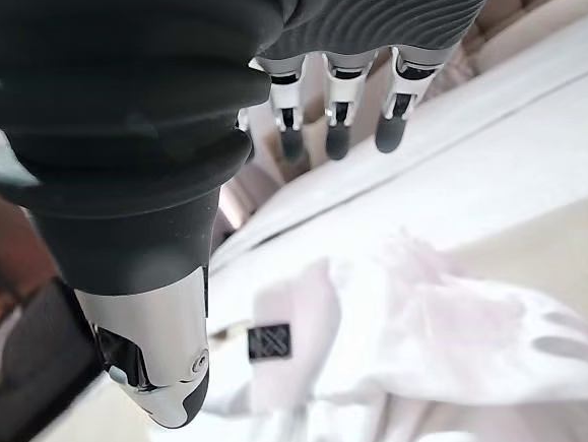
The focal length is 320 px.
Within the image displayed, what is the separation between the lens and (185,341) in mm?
77

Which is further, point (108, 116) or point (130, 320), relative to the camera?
point (130, 320)

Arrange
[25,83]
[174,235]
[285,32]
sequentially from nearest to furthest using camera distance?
[25,83], [174,235], [285,32]

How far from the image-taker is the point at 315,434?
0.683 ft

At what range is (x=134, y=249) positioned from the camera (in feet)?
0.197

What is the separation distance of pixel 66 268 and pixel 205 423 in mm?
292

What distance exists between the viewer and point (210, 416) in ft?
0.959

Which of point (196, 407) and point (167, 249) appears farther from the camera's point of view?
point (196, 407)

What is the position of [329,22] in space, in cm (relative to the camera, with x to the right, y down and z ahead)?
(0.9, -5.1, 8.7)

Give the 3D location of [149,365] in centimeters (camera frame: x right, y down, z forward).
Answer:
(-3.4, 3.4, 7.4)

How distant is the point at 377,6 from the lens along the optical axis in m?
0.083

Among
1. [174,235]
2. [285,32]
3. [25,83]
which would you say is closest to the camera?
[25,83]

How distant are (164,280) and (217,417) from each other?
11.02 inches

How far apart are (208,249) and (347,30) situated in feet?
0.229

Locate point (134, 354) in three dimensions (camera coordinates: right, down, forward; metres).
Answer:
(-0.036, 0.030, 0.072)

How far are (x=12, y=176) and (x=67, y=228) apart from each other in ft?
0.039

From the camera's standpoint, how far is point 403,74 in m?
0.142

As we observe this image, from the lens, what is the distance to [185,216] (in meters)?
0.062

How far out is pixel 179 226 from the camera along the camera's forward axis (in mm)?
62

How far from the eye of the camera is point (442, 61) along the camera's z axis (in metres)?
0.122

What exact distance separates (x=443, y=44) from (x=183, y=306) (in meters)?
0.109

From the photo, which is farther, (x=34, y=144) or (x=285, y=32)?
(x=285, y=32)
